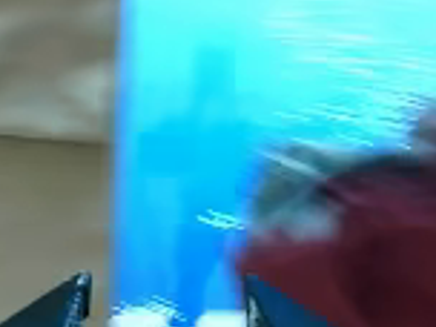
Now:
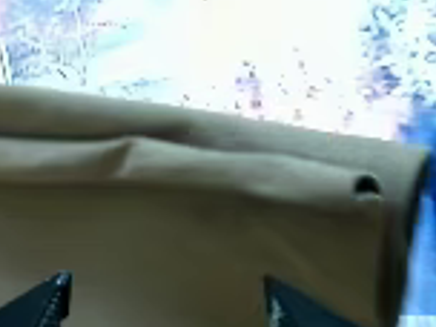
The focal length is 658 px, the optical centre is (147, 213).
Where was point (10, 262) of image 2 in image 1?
out of view
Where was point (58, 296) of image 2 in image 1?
on the gripper
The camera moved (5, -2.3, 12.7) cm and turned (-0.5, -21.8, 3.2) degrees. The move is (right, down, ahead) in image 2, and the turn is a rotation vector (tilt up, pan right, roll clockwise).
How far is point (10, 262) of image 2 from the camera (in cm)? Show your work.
In image 1: out of view, so can't triangulate
Estimated depth ~ 29.6 cm
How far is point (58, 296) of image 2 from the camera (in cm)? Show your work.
In image 1: it moves with the camera, so can't triangulate
Estimated depth ~ 15.2 cm
